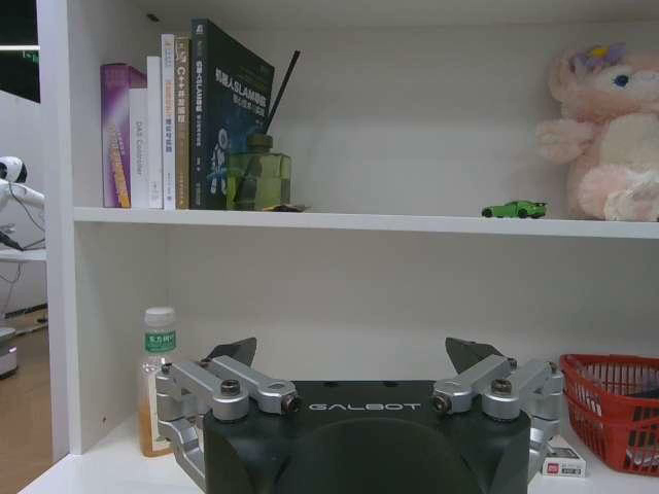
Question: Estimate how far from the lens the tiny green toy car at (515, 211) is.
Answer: Roughly 20.8 inches.

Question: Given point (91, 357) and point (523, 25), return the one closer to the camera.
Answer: Point (91, 357) is nearer the lens.

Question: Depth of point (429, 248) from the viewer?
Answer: The camera is 28.2 inches from point (429, 248).

